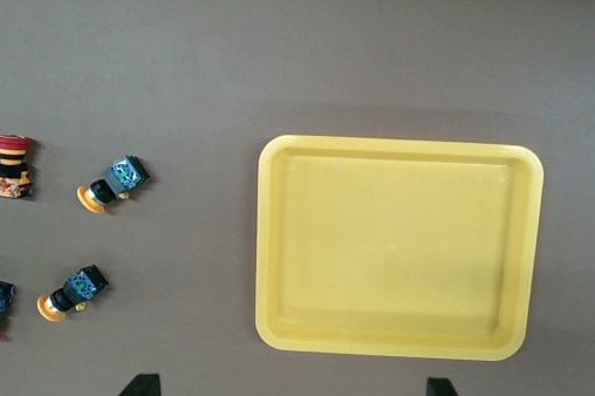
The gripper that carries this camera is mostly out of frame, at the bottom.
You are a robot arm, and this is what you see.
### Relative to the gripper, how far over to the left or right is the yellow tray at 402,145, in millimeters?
right 100 mm

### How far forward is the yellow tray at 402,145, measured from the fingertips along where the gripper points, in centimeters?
37.8 cm

